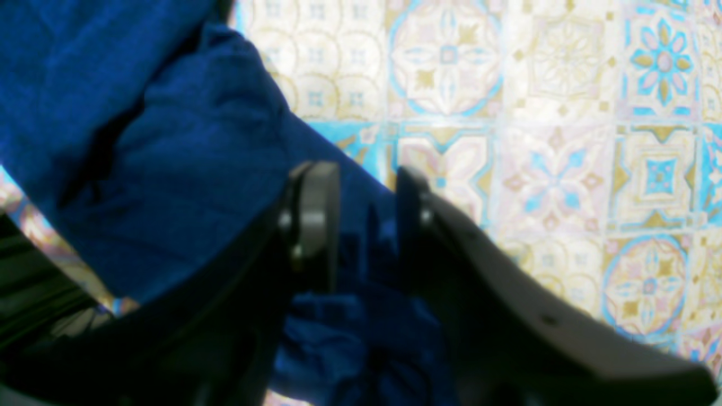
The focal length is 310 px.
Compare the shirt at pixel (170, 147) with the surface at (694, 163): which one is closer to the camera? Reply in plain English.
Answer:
The nearer to the camera, of the shirt at pixel (170, 147) and the surface at (694, 163), is the shirt at pixel (170, 147).
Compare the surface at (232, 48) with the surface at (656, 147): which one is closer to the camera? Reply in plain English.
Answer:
The nearer to the camera, of the surface at (232, 48) and the surface at (656, 147), is the surface at (232, 48).
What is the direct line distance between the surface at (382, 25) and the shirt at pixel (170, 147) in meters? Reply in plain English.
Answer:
Going straight from the surface at (382, 25) to the shirt at pixel (170, 147) covers 0.157 m.
